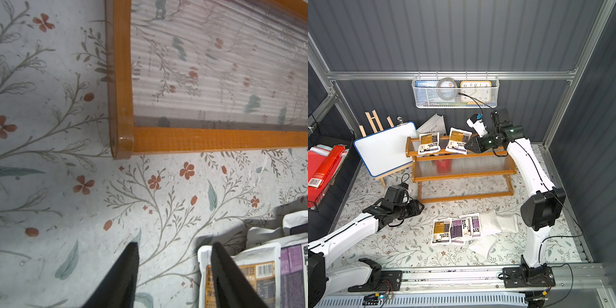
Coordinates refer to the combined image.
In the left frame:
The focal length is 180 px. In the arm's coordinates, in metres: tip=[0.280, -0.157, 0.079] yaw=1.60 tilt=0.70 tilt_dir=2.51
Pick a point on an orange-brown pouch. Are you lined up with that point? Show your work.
Orange-brown pouch: at (257, 277)
Spot straight below the gripper: (138, 217)
Gap right in the image ≈ 0.115 m
Gap up in the image ≈ -0.064 m
Image right, in the arm's axes = (cos(yaw), sin(yaw)) = (cos(1.60), sin(1.60)) = (-0.029, 1.000)
Image up, in the arm's axes = (-sin(yaw), cos(yaw)) = (-1.000, -0.029)
Move = gap right · image right + gap up · image up = 0.115 · (-0.029, 1.000) + (-0.064) · (-1.000, -0.029) = (0.061, 0.117) m
Goal = tip + move = (0.280, -0.157) + (0.061, 0.117) = (0.341, -0.040) m
Distance to move = √(0.061² + 0.117²) = 0.132 m
Lined up (within 0.02 m)? 0.132 ≥ 0.02, so no
